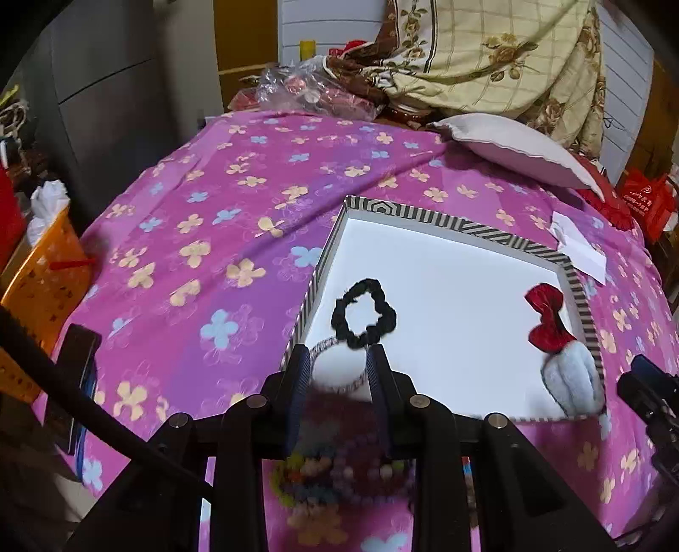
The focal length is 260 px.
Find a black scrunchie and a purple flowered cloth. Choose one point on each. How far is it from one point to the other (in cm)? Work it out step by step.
Black scrunchie: at (385, 325), depth ≈ 23.9 cm
Purple flowered cloth: at (208, 250), depth ≈ 28.3 cm
Offset across the image ≈ 21.5 cm
Depth offset = 28.3 − 23.9 = 4.4 cm
Straight-line distance = √(offset across the image² + depth offset²) = √(21.5² + 4.4²) = 21.9 cm
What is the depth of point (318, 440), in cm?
17.8
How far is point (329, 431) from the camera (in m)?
0.183
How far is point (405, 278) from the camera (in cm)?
27.5
